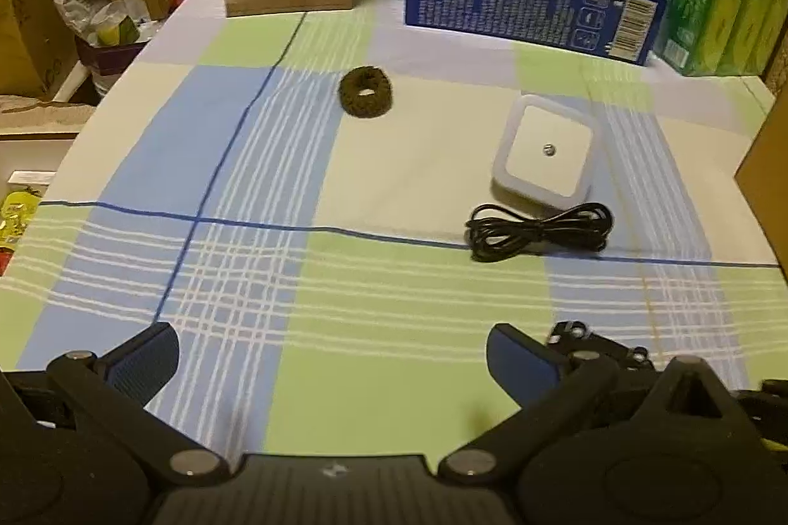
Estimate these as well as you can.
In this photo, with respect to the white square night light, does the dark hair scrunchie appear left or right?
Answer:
left
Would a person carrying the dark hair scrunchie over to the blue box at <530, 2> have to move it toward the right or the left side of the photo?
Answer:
right
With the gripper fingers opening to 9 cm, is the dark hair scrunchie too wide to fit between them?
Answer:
no
